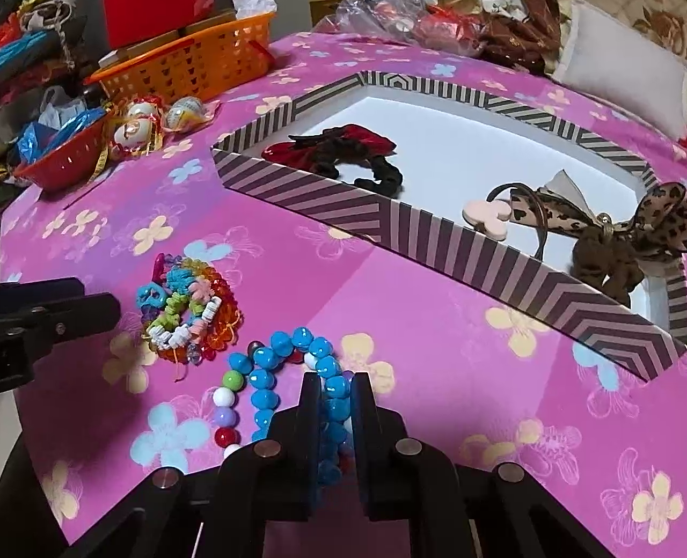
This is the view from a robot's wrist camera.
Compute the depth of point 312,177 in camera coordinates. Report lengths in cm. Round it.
18 centimeters.
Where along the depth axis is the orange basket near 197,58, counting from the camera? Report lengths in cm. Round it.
38 centimeters.
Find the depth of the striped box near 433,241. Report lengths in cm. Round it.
16 centimeters.
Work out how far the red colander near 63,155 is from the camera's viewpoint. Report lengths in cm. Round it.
27 centimeters.
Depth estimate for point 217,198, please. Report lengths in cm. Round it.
24 centimeters.
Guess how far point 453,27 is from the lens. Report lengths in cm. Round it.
65 centimeters.
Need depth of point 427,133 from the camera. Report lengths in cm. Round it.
28 centimeters.
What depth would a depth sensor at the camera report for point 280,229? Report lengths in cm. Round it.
21 centimeters.
